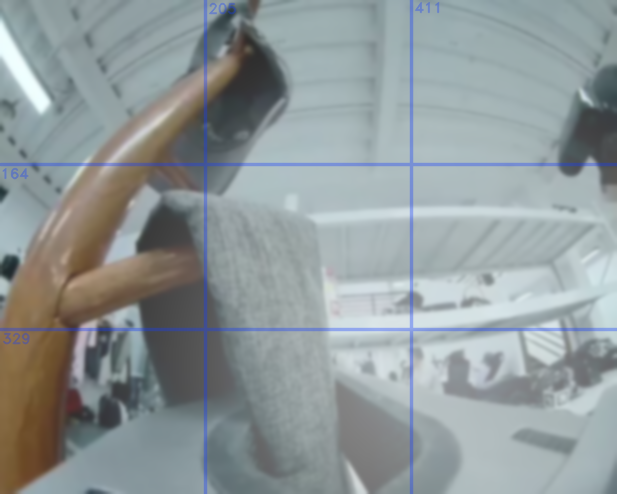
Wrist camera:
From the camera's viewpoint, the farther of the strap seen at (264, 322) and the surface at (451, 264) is the surface at (451, 264).
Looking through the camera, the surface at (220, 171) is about nineteen centimetres away.
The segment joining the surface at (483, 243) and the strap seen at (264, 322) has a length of one hundred twenty-eight centimetres.
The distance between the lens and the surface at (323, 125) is one hundred forty-nine centimetres.
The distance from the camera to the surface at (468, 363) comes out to one hundred eighty-eight centimetres.
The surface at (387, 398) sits six centimetres from the camera.
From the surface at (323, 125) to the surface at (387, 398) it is one hundred seventy-four centimetres.
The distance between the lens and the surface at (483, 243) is ninety-one centimetres.
